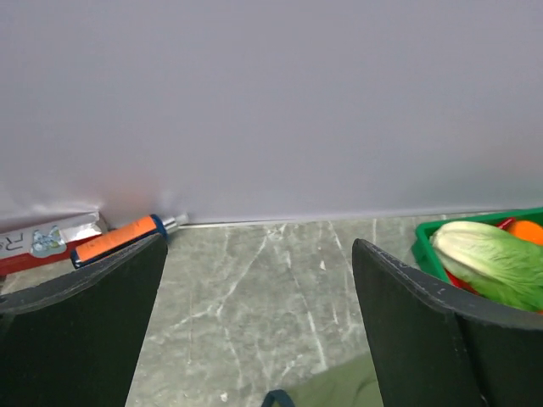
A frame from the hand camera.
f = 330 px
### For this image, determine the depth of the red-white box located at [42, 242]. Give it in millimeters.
503

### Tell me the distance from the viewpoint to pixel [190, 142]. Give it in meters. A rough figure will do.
0.44

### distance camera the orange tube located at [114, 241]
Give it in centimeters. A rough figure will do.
50

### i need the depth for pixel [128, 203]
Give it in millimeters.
533

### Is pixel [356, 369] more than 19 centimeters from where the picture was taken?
Yes.

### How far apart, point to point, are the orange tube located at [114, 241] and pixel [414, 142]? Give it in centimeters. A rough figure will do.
47

